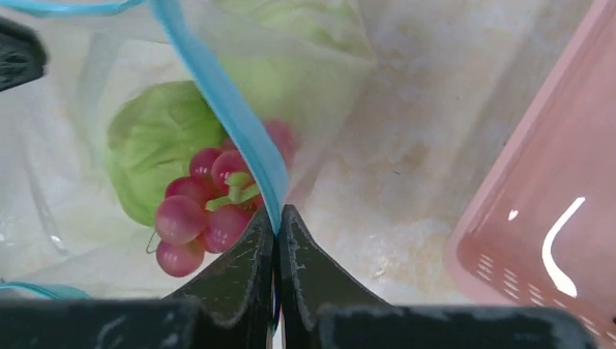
- Give me the direct distance from the surface at (586,163) to the surface at (602,166).
- 8mm
- So how far is the surface at (318,299) from the surface at (101,205)?
A. 760mm B. 1441mm C. 401mm
- C. 401mm
- The surface at (78,206) is how far from the surface at (566,172)?
A. 828mm B. 418mm
- B. 418mm
- Next: the surface at (566,172) or the surface at (101,205), which is closer to the camera?
A. the surface at (101,205) B. the surface at (566,172)
- B. the surface at (566,172)
